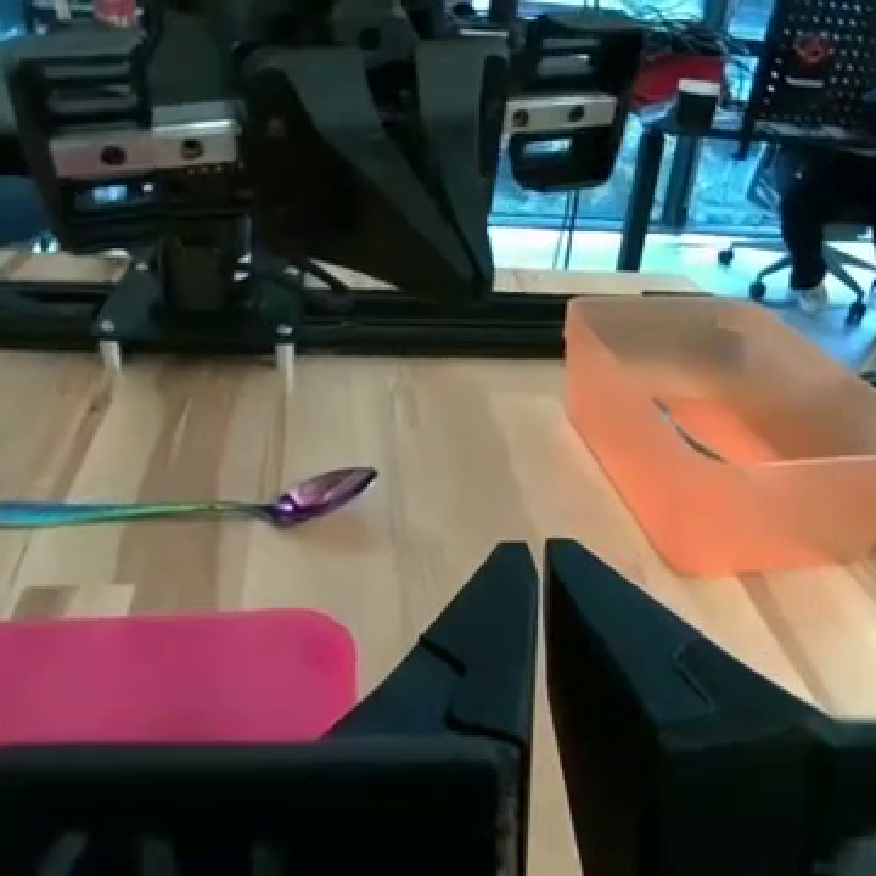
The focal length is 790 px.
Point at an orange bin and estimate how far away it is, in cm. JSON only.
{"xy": [792, 473], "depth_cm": 32.6}
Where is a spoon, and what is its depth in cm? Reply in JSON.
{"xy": [327, 490], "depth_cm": 37.6}
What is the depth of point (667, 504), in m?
0.367
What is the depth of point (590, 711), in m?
0.076
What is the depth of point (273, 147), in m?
0.210
